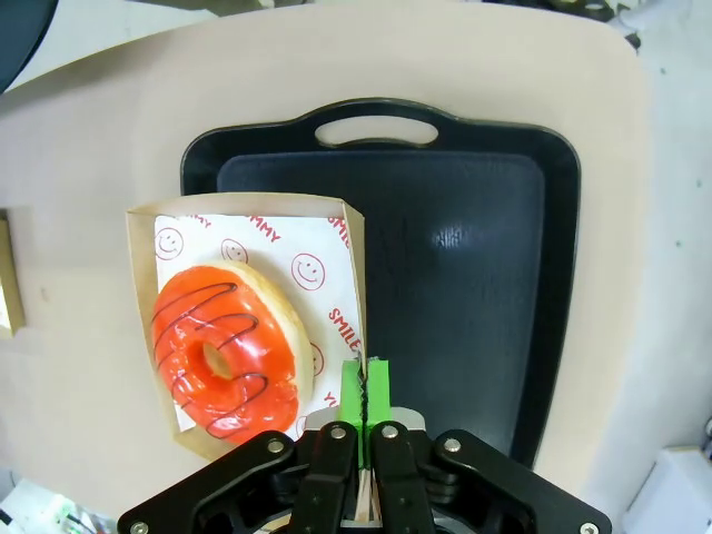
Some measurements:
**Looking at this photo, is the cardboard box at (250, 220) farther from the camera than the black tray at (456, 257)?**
No.

